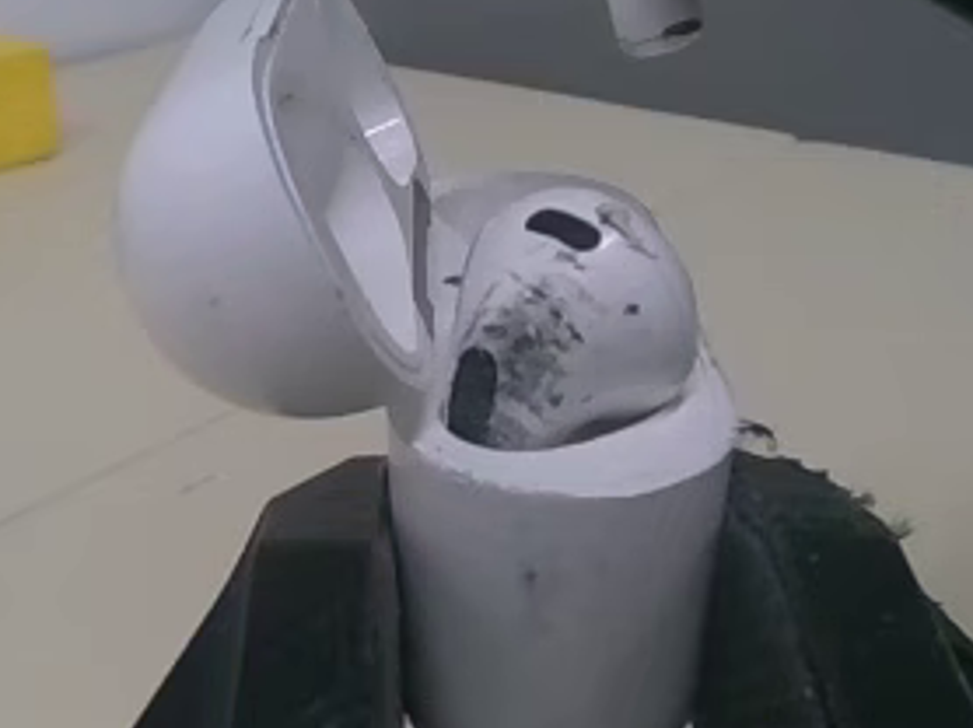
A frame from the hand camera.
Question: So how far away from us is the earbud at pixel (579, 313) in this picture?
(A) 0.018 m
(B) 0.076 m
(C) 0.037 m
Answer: B

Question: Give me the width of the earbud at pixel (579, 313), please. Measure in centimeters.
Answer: 1.4 cm

